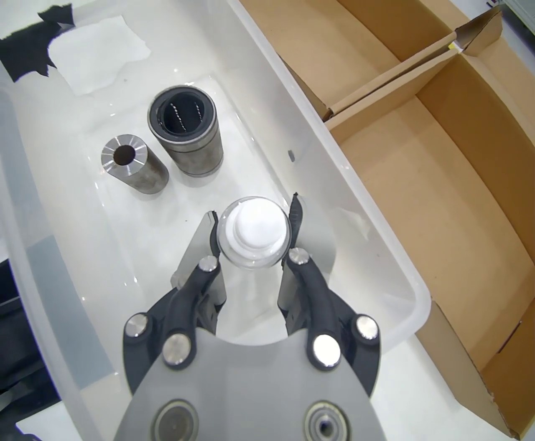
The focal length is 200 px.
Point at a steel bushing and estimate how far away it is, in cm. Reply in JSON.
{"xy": [133, 166], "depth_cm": 16.0}
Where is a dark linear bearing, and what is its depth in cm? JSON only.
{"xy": [189, 133], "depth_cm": 14.7}
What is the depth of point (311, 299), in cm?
7.1
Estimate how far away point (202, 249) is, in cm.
9.7
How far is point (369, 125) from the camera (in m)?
0.24
